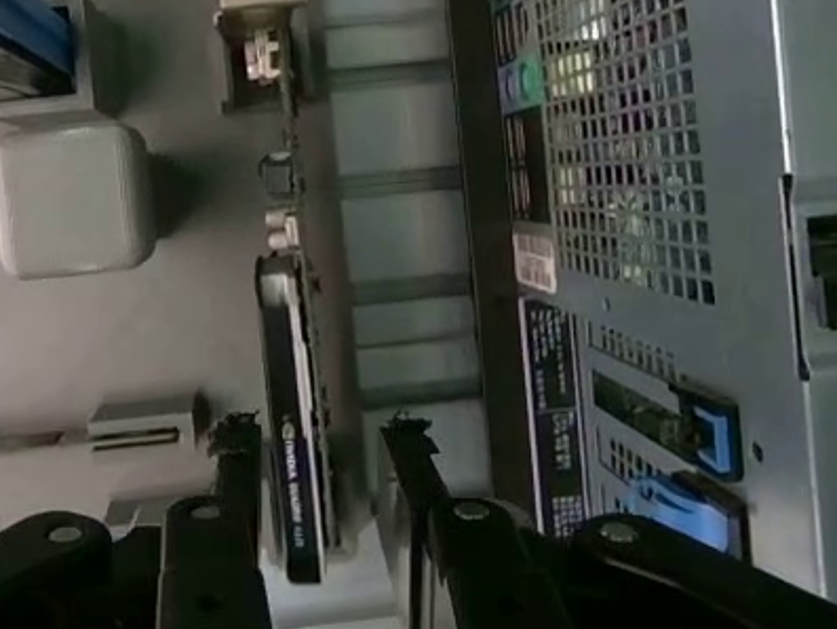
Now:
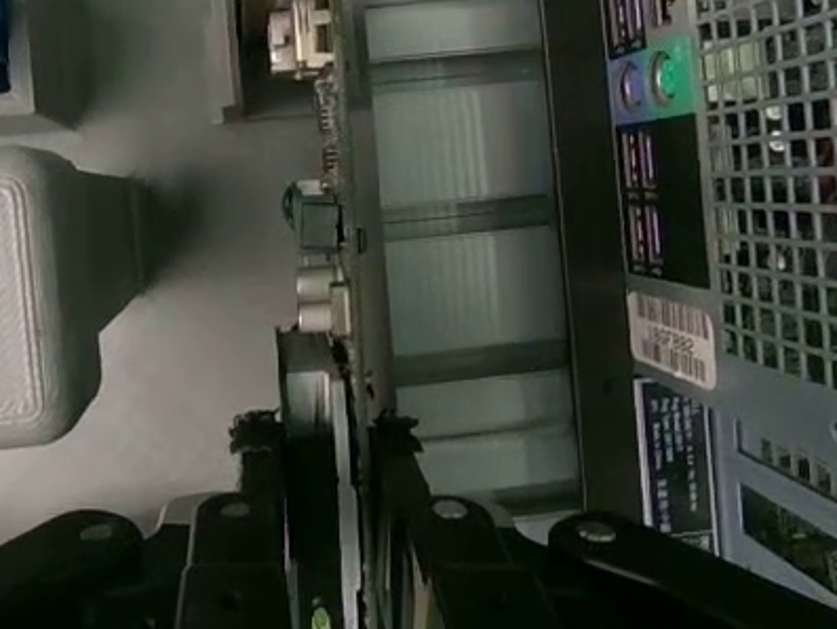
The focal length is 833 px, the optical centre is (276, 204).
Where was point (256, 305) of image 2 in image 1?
[247, 246]
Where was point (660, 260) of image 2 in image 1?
[529, 208]
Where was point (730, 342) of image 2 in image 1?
[569, 260]
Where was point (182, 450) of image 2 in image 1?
[195, 351]
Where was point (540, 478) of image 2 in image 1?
[454, 373]
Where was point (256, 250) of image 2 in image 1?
[247, 206]
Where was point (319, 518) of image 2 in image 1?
[281, 359]
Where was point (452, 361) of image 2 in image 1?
[391, 288]
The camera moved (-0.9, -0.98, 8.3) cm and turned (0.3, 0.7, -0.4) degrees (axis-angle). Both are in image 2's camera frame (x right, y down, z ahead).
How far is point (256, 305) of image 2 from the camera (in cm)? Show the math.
Match in image 1: (247, 246)
Lens distortion: small
Corrected for the turn = (247, 246) rotated by (-0.3, -0.7, 0.4) degrees = (236, 250)
Parallax in y = 250 - 305 = -55 px
Pixels from centre = 250 - 204 = 46 px
Depth = (focal length · move down - pixels from centre · move ahead) / parallax = (833 · (-0.98) - 46 · 8.3) / (-55) = (-816.34 - 381.8) / (-55) = -1198.14 / (-55) = 21.8 cm
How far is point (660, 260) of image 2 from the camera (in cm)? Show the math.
Match in image 1: (529, 208)
Lens distortion: small
Corrected for the turn = (529, 208) rotated by (-0.3, -0.7, 0.4) degrees = (518, 214)
Parallax in x = 518 - 660 = -142 px
Pixels from centre = 518 - 276 = 242 px
Depth = (focal length · move right - pixels from centre · move ahead) / parallax = (833 · (-0.9) - 242 · 8.3) / (-142) = (-749.7 - 2008.6) / (-142) = -2758.3 / (-142) = 19.4 cm
